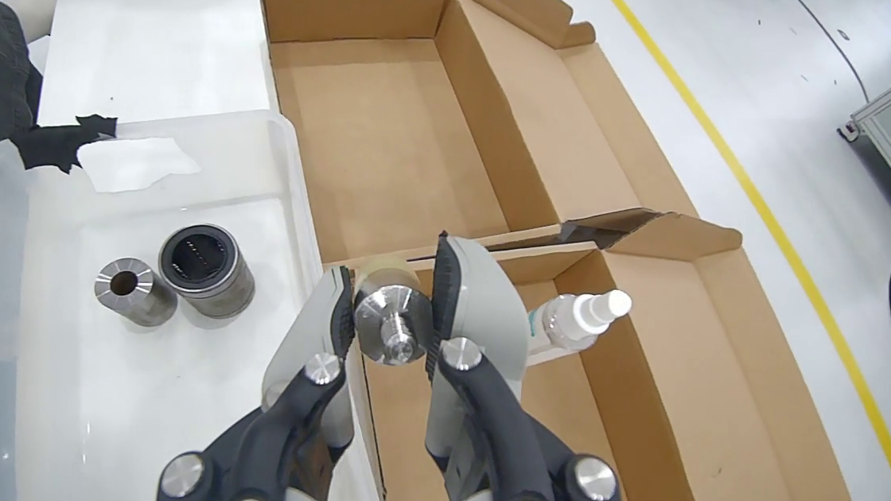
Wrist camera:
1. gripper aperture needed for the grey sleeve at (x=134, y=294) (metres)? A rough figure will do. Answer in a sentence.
The breadth of the grey sleeve at (x=134, y=294) is about 0.04 meters.
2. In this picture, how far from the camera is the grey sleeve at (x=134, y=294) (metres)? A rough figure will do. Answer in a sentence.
The estimated depth of the grey sleeve at (x=134, y=294) from the camera is 0.25 meters.
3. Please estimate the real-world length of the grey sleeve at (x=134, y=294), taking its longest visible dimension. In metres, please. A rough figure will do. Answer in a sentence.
Measured along its longest side, the grey sleeve at (x=134, y=294) is about 0.06 meters.
